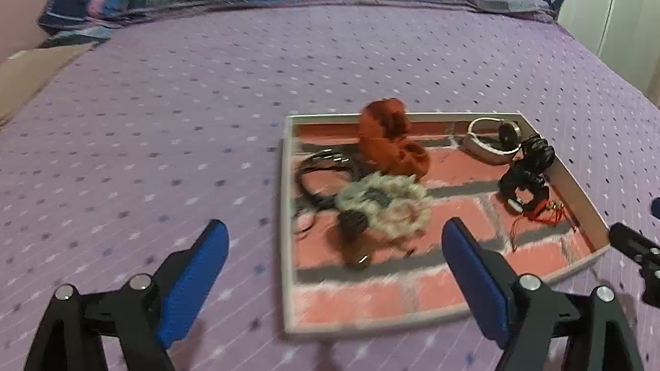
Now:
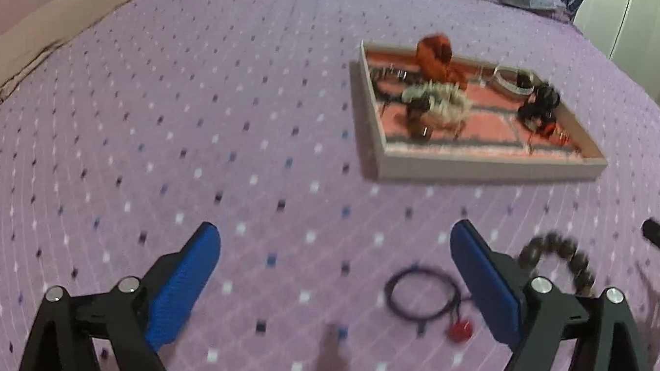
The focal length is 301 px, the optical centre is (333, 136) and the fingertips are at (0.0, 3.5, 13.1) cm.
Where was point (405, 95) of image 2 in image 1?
[341, 199]
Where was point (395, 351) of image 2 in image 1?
out of view
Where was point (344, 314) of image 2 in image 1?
out of view
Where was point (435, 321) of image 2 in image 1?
out of view
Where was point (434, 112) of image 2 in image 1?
[376, 228]
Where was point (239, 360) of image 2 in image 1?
out of view
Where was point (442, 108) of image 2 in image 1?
[386, 223]
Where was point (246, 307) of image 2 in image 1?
out of view
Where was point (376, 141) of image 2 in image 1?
[285, 298]
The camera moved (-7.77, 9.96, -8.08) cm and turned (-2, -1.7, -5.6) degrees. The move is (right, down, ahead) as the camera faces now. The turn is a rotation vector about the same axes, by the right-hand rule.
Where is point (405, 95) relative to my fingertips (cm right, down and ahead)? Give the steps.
In image 1: (341, 199)
Lens distortion: small
With the camera's turn undone = (341, 199) rotated by (2, 1.7, 5.6) degrees = (344, 189)
Parallax in y = 189 - 95 = 94 px
Pixels from centre = 189 - 136 = 53 px
Depth = (focal length * move down - pixels from centre * move ahead) / parallax = (301 * 9.96 - 53 * (-8.08)) / 94 = (2997.96 - (-428.24)) / 94 = 3426.2 / 94 = 36.4 cm
Right of the camera ≈ 9.0 cm
Down from the camera ≈ -5.1 cm
Offset = (right, down, depth) - fingertips = (9.0, -5.1, 36.4) - (0.0, 3.5, 13.1) = (9.0, -8.6, 23.3) cm
If I closed now, would that point be between the fingertips? no
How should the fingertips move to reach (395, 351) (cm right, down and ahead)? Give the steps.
In image 1: out of view, so can't triangulate
Depth by eye ≈ 15.4 cm
Right of the camera ≈ 4.0 cm
Down from the camera ≈ 13.8 cm
Offset = (right, down, depth) - fingertips = (4.0, 13.8, 15.4) - (0.0, 3.5, 13.1) = (4.0, 10.3, 2.3) cm
If I closed now, would that point be between the fingertips? no
